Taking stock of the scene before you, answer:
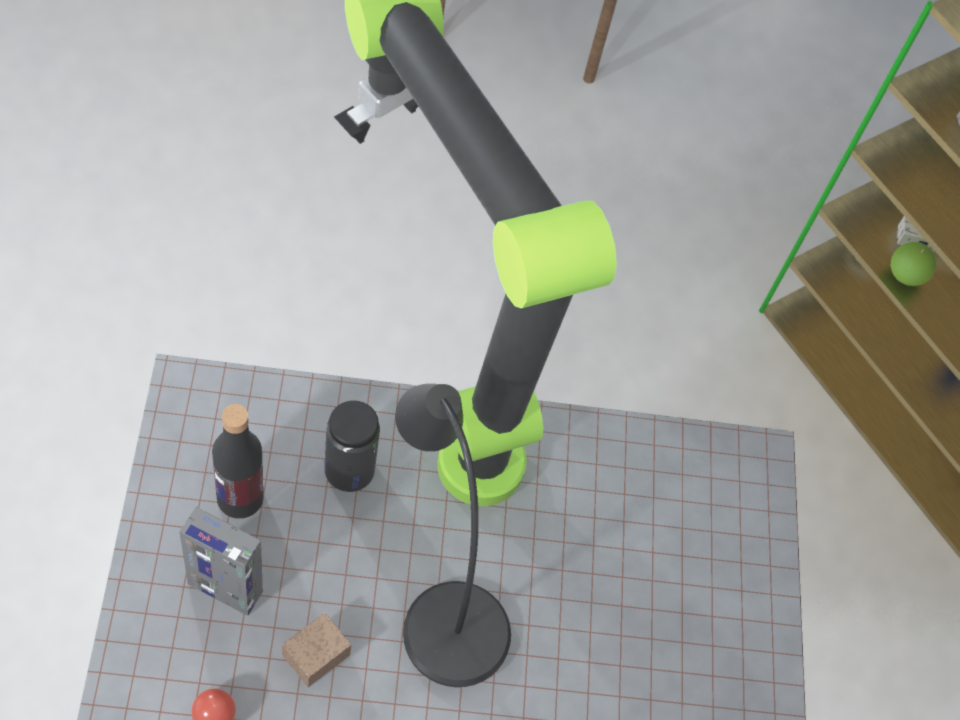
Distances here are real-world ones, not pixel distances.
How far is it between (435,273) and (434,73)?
1.50 m

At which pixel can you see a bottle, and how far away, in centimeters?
[238, 465], 171.5 centimeters

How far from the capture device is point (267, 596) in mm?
1796

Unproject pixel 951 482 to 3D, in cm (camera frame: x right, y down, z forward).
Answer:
(97.7, 25.4, 296.9)

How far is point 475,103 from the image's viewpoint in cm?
155.6

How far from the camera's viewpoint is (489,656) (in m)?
1.77

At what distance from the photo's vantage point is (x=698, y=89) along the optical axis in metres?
3.44

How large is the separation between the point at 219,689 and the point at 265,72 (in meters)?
1.94

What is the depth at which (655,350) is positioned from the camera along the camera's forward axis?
3060 mm

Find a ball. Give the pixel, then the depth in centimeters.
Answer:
(213, 705), 166.9 centimeters

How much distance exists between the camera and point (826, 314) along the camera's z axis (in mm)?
3142

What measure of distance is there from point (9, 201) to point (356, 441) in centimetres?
161.0

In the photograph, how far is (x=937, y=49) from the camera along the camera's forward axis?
3.60m

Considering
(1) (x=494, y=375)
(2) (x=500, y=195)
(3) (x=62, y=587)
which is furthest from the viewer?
(3) (x=62, y=587)

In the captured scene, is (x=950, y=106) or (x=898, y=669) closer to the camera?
(x=950, y=106)

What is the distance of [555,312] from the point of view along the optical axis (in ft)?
4.86

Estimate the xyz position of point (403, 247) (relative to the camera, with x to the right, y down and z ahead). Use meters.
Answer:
(-0.166, -0.244, 3.114)

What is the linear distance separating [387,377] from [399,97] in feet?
3.81

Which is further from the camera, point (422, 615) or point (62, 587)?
point (62, 587)
